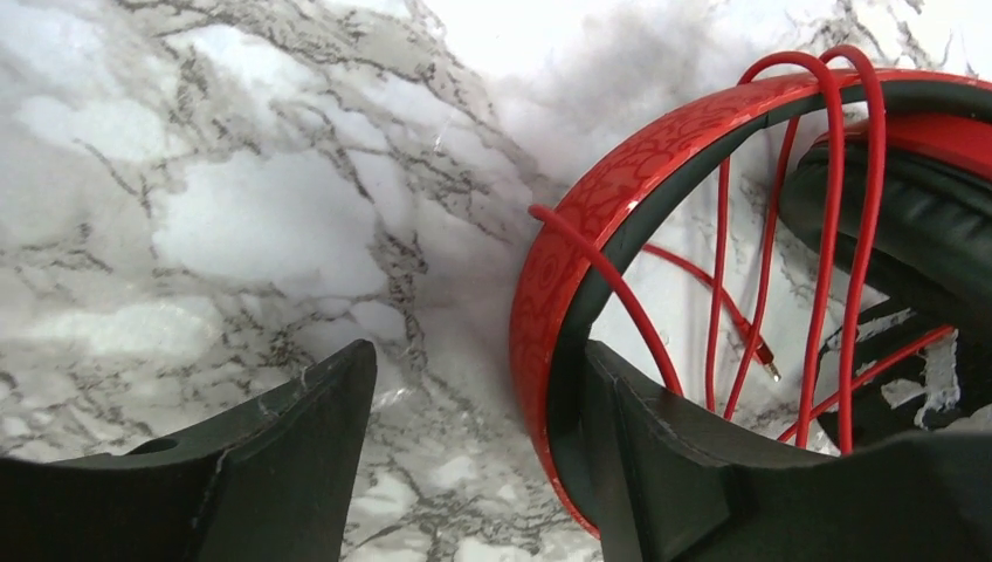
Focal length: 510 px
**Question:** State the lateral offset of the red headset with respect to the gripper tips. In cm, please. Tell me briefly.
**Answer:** Probably 11.7 cm right.

